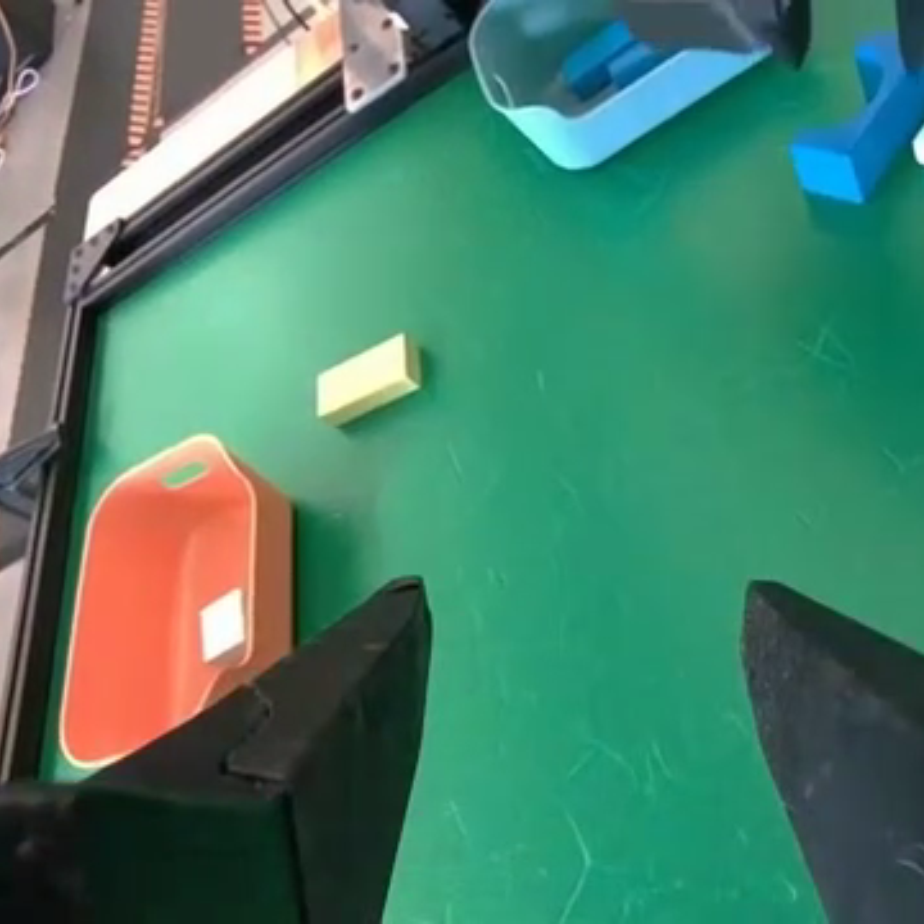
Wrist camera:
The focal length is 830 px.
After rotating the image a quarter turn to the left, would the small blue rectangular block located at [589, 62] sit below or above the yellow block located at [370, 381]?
Above
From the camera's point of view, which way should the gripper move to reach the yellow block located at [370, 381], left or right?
Left
